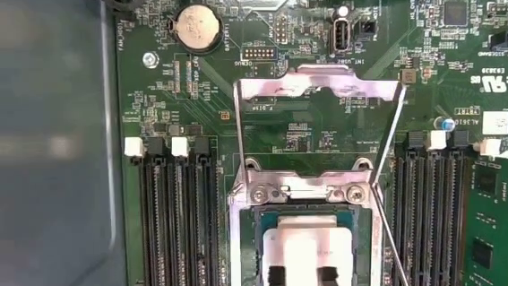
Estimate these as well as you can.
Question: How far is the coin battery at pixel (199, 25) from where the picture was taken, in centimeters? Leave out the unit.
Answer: 16.2

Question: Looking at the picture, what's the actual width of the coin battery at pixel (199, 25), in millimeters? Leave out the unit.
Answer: 23

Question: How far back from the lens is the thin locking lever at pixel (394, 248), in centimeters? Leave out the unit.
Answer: 17.8

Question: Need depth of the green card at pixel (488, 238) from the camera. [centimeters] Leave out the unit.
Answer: 15.8

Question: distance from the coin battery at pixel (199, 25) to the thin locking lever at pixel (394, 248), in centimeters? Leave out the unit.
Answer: 14.3

